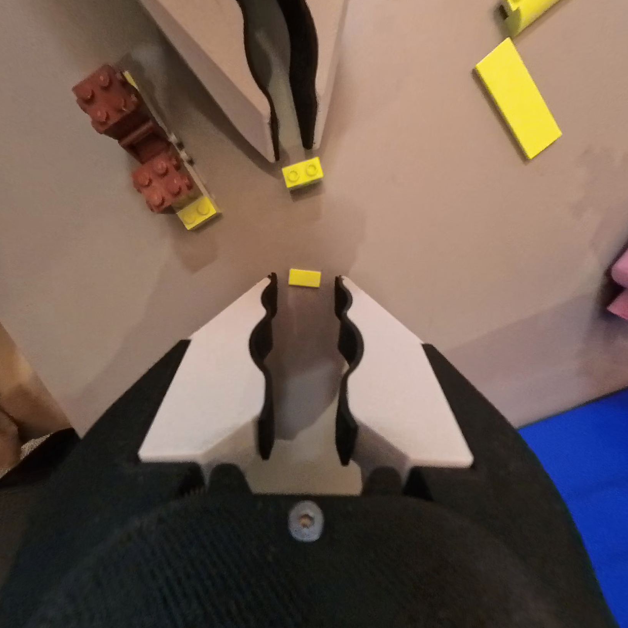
point (x=296, y=397) or point (x=24, y=512) nearer to camera
Return JSON.
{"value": "point (x=296, y=397)"}
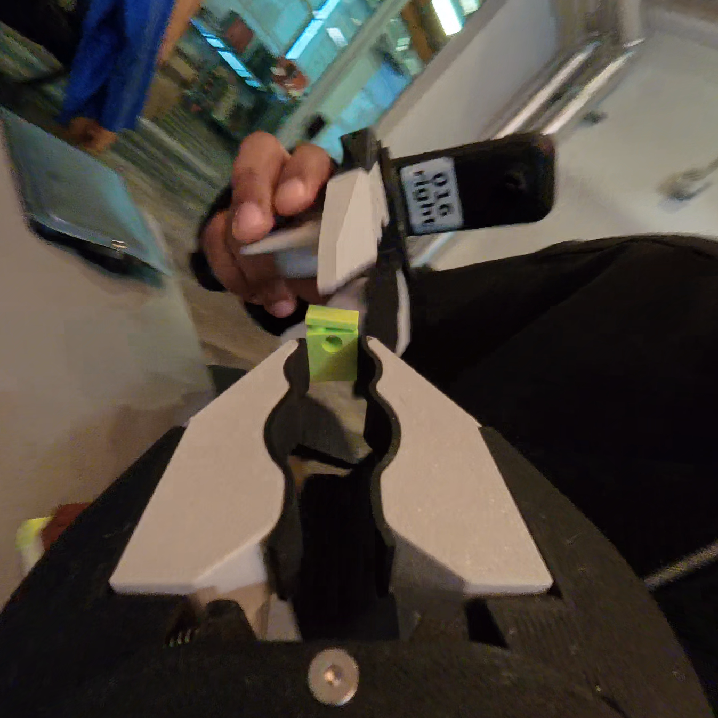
point (x=35, y=165) or point (x=217, y=91) nearer to camera
Return JSON.
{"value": "point (x=35, y=165)"}
